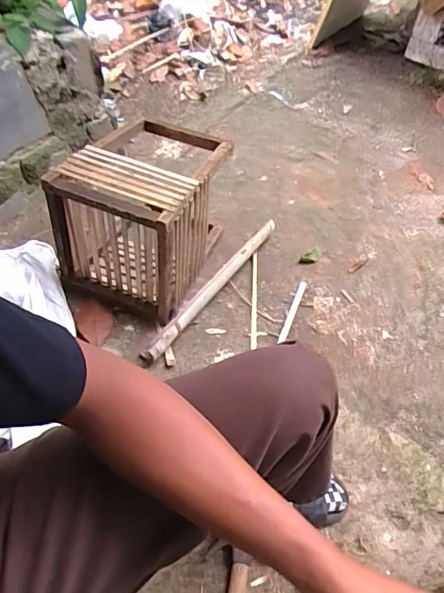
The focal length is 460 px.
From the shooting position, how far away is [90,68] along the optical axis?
1228 millimetres

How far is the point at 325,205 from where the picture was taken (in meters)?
1.418

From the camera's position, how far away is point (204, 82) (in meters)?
1.756

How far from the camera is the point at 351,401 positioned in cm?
100.8

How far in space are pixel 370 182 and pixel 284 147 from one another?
1.000 feet

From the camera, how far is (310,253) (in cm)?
127.2

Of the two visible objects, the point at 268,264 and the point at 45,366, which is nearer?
the point at 45,366

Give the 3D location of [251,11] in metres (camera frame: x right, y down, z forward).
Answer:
(0.132, -1.268, 2.114)

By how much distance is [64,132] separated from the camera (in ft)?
4.204

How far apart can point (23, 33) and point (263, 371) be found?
106.9cm

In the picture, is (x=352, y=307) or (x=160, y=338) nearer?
(x=160, y=338)

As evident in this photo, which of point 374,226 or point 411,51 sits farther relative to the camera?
point 411,51

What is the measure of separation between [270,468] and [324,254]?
36.25 inches

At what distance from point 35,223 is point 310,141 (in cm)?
93.9

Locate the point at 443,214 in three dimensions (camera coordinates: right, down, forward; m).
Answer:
(0.679, -0.249, 1.430)

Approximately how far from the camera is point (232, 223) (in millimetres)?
1347

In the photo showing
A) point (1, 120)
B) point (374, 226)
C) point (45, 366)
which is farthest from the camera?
point (374, 226)

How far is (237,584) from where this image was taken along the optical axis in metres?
0.757

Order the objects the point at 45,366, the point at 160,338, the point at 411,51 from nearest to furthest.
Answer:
the point at 45,366, the point at 160,338, the point at 411,51

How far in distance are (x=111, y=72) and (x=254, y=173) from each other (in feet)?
2.040

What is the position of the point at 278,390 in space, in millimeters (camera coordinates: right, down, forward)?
(53, 89, 431)

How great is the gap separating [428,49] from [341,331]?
4.738ft

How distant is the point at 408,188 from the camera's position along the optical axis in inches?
59.12
